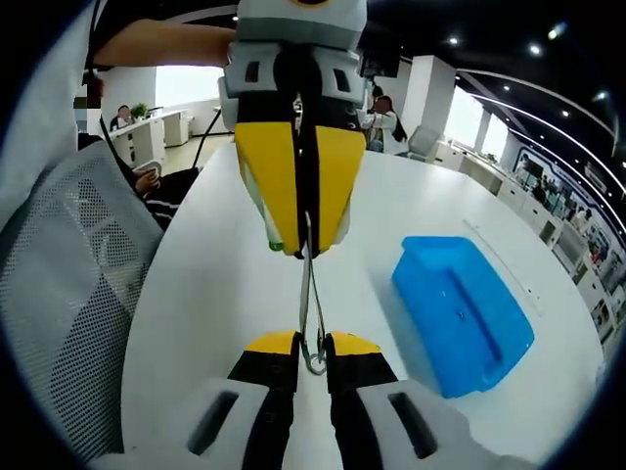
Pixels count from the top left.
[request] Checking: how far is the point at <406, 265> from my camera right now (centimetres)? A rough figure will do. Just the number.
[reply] 19
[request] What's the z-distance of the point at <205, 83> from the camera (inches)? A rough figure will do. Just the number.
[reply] 110
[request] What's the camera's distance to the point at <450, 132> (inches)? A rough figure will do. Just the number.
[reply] 139
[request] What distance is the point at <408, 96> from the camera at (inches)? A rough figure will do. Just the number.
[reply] 125
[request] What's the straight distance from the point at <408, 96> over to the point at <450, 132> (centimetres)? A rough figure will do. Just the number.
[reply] 132
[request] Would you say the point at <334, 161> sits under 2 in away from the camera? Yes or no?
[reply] No.
